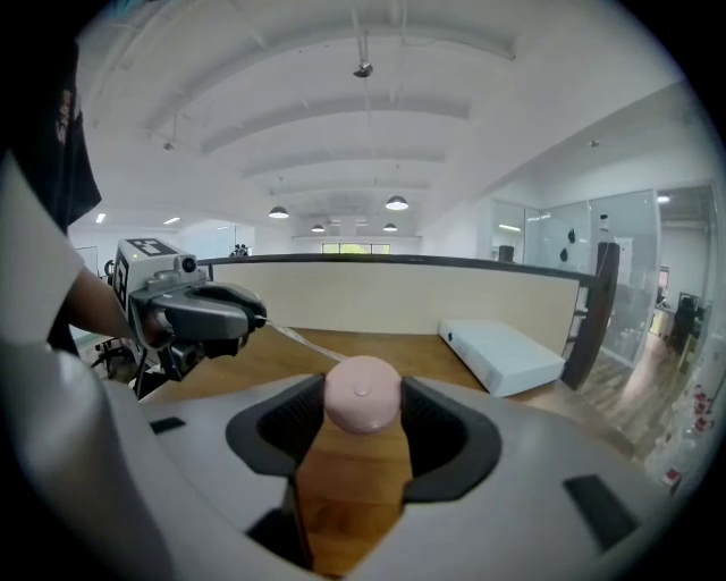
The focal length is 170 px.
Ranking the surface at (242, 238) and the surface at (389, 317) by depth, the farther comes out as the surface at (242, 238).
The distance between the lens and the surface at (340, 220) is 17.2 feet.
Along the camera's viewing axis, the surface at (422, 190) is 13.6 feet out.
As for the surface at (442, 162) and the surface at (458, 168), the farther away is the surface at (442, 162).
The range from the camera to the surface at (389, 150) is 9.8 feet.
